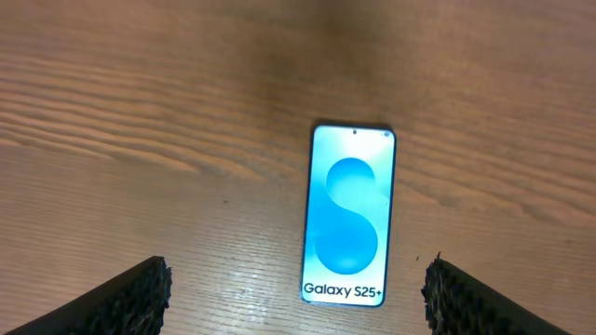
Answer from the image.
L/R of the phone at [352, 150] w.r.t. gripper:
right
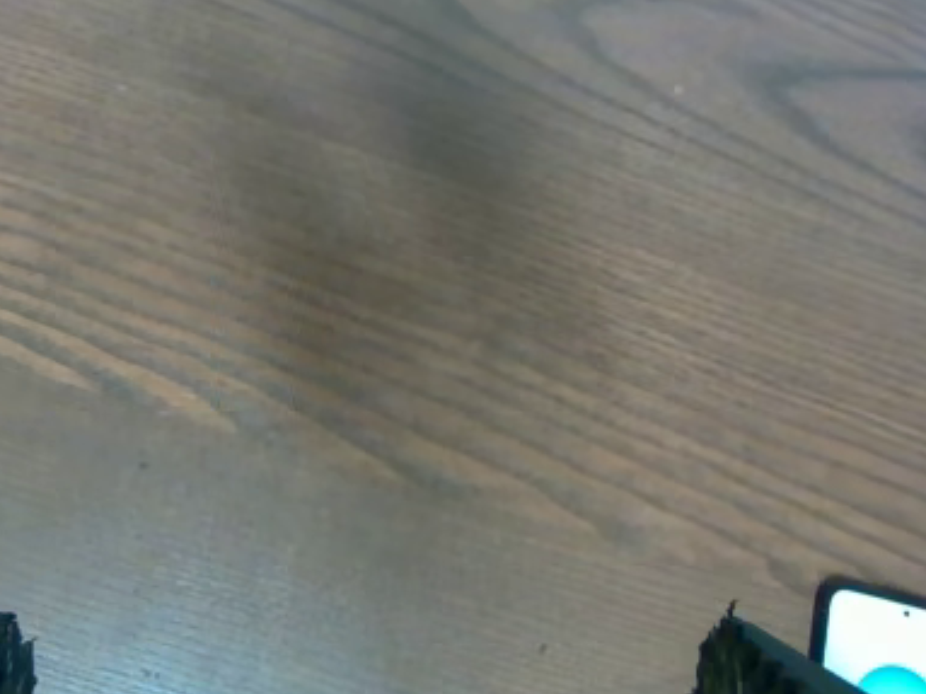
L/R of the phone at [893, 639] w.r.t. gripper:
right
